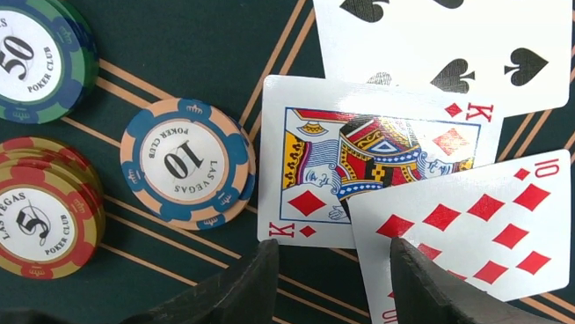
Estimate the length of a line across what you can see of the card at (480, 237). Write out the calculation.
Physical size: about 8.8 cm
Endpoints: (360, 264), (570, 217)
Apparent size = sqrt((570 - 360)^2 + (264 - 217)^2) = 215 px
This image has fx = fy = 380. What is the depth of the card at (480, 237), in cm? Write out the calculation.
Distance = focal length * physical size / apparent size = 380 * 8.8 / 215 = 15.6 cm
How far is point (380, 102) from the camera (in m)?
0.14
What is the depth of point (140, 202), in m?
0.14
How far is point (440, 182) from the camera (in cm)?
14.6
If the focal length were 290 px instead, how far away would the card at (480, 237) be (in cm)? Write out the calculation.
Distance = focal length * physical size / apparent size = 290 * 8.8 / 215 = 11.9 cm
